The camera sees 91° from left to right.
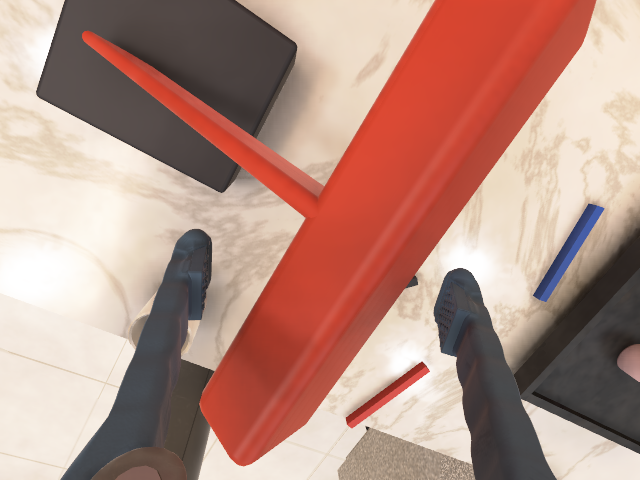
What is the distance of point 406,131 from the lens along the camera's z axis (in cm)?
10.3

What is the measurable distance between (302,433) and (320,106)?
1.777m

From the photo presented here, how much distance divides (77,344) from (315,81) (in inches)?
62.17

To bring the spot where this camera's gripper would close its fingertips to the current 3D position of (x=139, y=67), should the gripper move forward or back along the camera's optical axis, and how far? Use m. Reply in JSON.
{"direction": "forward", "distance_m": 0.029}

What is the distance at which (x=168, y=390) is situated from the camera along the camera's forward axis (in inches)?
3.43

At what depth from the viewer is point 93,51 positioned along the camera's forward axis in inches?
10.69

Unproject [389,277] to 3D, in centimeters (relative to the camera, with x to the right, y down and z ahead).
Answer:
(2.5, 1.4, 11.5)

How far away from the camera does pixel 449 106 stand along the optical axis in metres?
0.096

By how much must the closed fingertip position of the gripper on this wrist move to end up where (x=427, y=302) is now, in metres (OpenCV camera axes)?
(0.164, 0.079, 0.318)

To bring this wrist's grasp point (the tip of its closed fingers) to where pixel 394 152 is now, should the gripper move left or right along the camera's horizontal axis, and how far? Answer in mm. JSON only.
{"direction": "right", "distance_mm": 21}

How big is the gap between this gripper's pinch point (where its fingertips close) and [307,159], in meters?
0.255

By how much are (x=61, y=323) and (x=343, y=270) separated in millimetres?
1670

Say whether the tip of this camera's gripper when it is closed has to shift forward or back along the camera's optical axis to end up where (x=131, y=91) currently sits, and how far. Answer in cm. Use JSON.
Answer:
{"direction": "forward", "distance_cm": 10.9}

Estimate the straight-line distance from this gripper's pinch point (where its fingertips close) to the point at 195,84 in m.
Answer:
0.229

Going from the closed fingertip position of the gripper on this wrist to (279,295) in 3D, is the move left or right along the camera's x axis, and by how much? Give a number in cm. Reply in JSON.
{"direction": "left", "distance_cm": 2.0}

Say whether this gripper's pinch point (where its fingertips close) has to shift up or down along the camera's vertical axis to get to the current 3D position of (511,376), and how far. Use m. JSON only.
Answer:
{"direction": "down", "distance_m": 0.027}

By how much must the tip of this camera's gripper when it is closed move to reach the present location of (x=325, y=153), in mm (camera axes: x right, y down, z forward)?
(3, -128, 224)

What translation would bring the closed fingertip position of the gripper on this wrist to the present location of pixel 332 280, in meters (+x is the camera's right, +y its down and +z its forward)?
(0.001, -0.004, -0.063)

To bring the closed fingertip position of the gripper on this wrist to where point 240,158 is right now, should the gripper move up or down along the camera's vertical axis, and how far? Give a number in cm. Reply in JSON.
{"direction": "up", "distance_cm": 5.6}

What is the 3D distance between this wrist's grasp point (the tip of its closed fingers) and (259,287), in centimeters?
29.6
